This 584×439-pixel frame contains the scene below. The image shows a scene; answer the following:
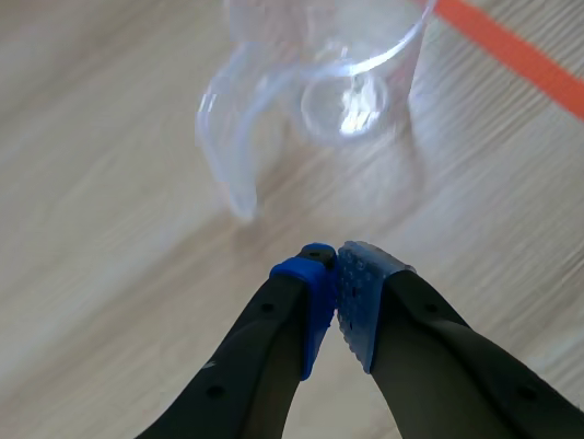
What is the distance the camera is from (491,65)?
25.4 centimetres

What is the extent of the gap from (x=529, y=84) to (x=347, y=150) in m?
0.110

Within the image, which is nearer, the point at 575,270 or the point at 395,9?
the point at 575,270

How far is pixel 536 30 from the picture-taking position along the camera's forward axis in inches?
10.10

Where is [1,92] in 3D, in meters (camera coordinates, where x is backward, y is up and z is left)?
(-0.337, 0.097, 0.222)

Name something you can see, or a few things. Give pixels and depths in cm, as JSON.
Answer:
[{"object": "empty cup", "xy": [327, 48], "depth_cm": 28.5}]

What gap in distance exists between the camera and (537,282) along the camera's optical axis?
0.207m

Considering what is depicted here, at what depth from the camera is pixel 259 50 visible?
0.297 metres

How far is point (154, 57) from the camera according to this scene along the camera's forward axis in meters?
0.316

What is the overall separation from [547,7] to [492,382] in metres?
0.280

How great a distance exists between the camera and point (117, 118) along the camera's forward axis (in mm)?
303

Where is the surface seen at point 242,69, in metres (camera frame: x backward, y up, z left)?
(-0.295, 0.100, 0.033)

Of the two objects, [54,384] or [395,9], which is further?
[395,9]

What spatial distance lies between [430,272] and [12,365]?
0.247m

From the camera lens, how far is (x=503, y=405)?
58 millimetres

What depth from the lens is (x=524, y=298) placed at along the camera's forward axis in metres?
0.206

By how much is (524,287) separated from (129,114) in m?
0.268

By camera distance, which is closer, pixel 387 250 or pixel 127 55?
pixel 387 250
